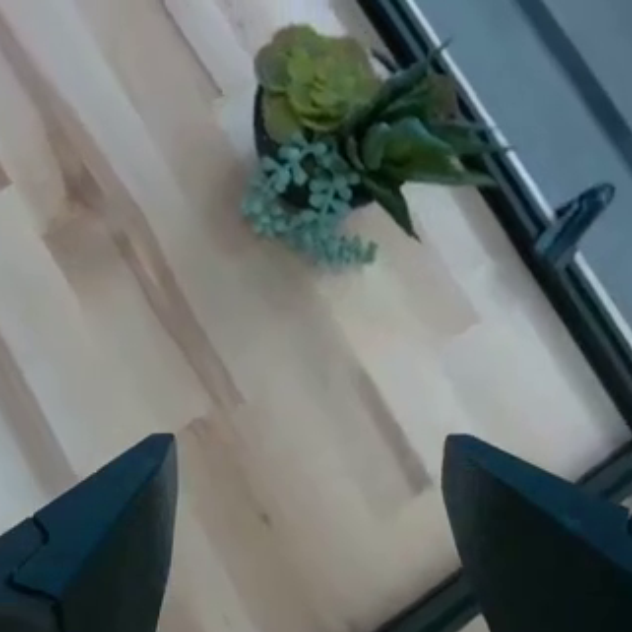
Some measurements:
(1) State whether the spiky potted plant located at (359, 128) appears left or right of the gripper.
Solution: I'd say right.
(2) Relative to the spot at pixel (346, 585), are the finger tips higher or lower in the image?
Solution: The finger tips are higher in the image.
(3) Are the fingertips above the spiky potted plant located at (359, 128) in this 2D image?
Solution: No.
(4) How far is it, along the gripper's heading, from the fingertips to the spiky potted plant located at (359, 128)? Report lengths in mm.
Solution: Looks like 257 mm.
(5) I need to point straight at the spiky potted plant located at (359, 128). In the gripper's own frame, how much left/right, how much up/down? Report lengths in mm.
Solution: Move the gripper 37 mm to the right and 49 mm up.
